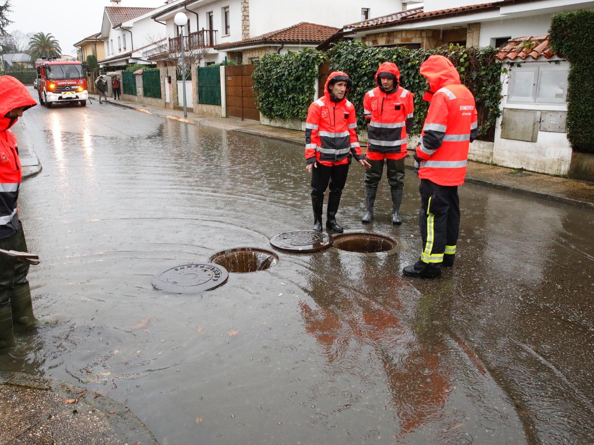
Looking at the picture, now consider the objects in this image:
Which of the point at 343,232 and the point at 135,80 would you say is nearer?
the point at 343,232

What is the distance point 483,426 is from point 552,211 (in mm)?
5523

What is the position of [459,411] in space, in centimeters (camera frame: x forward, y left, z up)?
(304, -93, -109)

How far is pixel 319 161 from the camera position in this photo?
20.6 ft

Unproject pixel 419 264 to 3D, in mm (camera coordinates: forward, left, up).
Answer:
(5062, -1178, -409)

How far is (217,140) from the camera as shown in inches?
621

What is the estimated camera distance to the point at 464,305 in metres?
4.46

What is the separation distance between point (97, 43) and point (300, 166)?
59895 millimetres

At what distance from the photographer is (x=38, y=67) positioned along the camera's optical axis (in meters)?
33.5

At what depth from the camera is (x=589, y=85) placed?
339 inches

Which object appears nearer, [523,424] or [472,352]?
[523,424]

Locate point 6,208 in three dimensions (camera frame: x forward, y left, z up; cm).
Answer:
(354, 204, 10)

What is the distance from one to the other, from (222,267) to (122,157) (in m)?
8.26

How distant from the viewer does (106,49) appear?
5974cm

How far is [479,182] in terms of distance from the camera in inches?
369

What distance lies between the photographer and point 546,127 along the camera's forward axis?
377 inches

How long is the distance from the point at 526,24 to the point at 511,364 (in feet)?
43.8

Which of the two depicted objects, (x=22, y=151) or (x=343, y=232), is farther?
(x=22, y=151)

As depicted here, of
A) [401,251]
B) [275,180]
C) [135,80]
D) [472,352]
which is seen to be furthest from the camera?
[135,80]

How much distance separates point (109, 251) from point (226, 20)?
28.6 meters

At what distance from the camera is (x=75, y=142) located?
605 inches

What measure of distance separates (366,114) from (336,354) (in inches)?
156

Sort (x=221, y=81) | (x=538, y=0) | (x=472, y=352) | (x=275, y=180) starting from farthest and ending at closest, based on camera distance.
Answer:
(x=221, y=81) → (x=538, y=0) → (x=275, y=180) → (x=472, y=352)
